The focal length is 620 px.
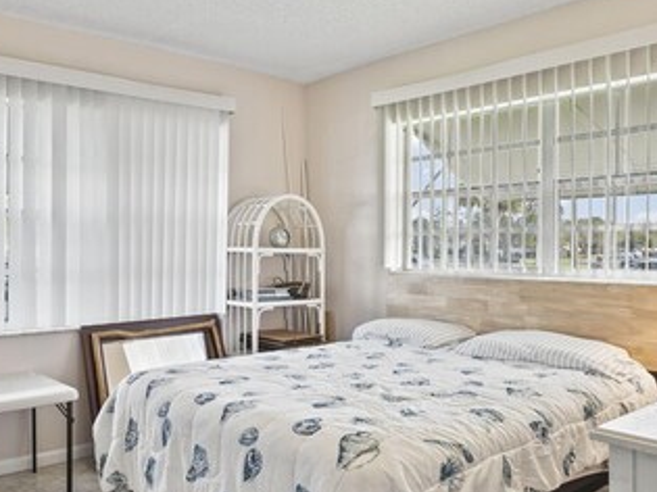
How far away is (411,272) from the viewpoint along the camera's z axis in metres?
4.39

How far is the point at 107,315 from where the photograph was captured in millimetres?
3788

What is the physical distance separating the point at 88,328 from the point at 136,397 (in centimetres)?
129

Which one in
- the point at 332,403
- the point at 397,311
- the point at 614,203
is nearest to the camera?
the point at 332,403

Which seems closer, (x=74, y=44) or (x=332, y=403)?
(x=332, y=403)

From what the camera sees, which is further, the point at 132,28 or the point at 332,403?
the point at 132,28

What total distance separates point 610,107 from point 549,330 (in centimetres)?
124

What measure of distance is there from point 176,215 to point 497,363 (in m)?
2.24

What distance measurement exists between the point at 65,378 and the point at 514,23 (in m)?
3.48

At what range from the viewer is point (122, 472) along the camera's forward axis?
2550mm

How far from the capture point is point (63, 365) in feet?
11.8

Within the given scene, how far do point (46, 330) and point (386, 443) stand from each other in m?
2.44

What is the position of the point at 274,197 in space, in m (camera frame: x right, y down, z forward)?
(-0.44, -0.38, 4.75)

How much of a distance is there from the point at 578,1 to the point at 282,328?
2910 mm

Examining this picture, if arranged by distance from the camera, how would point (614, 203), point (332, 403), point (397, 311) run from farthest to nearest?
point (397, 311), point (614, 203), point (332, 403)

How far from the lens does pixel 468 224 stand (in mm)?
4143

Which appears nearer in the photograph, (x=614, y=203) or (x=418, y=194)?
(x=614, y=203)

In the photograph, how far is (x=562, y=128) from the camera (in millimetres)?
3721

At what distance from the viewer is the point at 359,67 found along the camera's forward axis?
15.6ft

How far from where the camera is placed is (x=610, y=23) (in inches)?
140

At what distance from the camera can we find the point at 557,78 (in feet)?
12.2

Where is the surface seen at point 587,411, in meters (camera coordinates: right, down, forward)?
(1.01, 0.67, 2.67)

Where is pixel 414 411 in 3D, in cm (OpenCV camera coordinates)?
(29, 60, 229)
